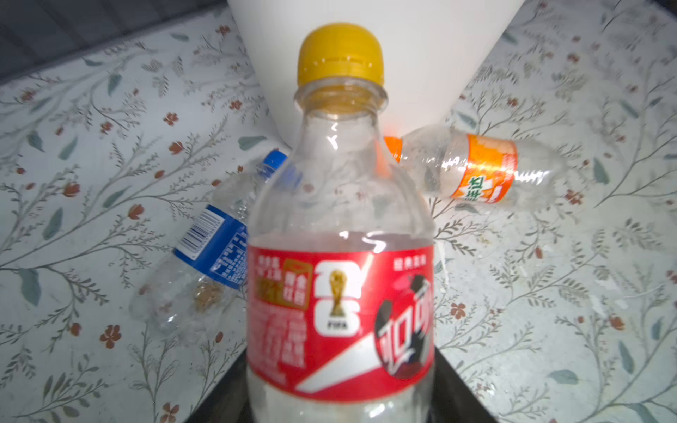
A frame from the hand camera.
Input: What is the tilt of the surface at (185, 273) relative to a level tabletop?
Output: about 8 degrees
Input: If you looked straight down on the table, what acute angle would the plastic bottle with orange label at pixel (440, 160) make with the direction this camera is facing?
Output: about 79 degrees
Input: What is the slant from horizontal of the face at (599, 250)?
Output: about 0 degrees
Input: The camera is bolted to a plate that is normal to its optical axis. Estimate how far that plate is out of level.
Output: about 21 degrees
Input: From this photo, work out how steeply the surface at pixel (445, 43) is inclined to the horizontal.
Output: about 89 degrees
